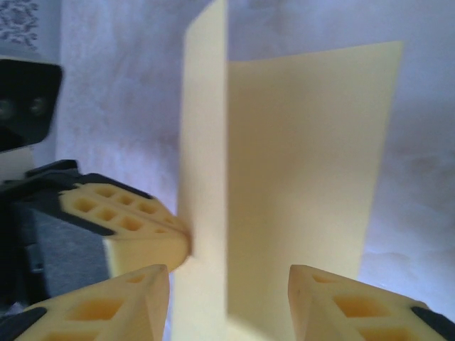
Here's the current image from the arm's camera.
[request] What's the straight-line gap from fingertip to the yellow paper at <283, 134> in mm? Roughly is fine. Spell it out.
[reply] ninety-one millimetres
